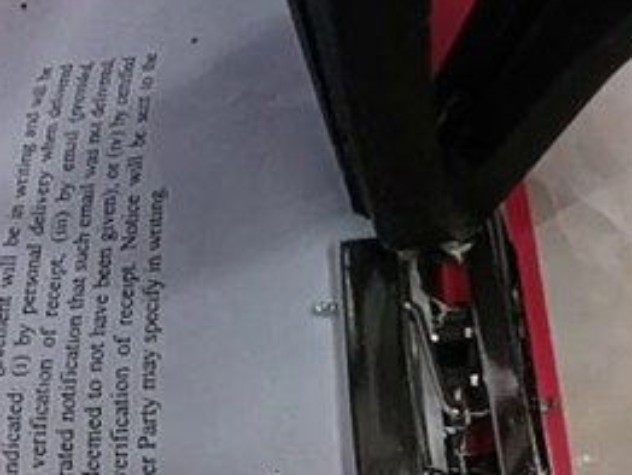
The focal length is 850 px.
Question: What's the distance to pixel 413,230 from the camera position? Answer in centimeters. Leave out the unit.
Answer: 11.8

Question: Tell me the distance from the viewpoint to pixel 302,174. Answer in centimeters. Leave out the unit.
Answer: 13.6

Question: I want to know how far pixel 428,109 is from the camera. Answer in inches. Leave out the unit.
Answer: 3.8

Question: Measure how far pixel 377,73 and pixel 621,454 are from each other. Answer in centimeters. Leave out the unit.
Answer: 6.2

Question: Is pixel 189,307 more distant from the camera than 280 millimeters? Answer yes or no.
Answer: no

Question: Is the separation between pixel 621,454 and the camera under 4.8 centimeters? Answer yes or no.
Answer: no

